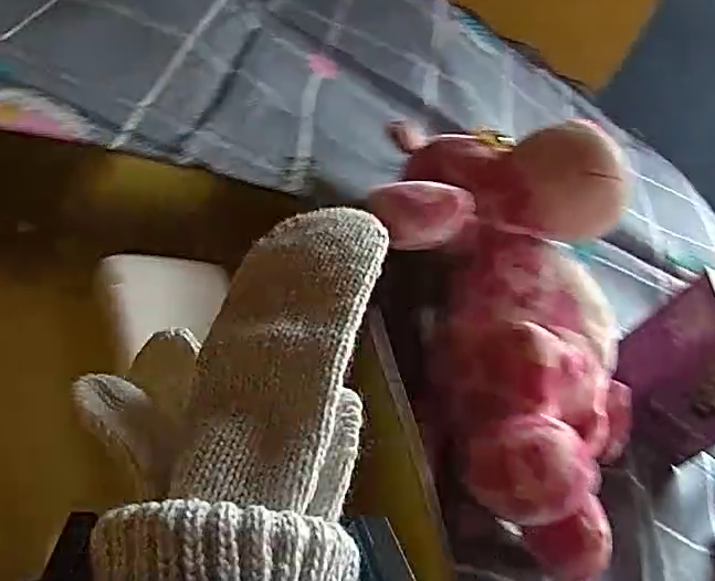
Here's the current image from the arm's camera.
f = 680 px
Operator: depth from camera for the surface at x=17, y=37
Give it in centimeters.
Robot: About 37.3 cm.
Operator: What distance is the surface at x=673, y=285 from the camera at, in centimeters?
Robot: Its depth is about 69.5 cm.
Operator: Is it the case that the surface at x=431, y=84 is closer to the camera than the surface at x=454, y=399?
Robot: No
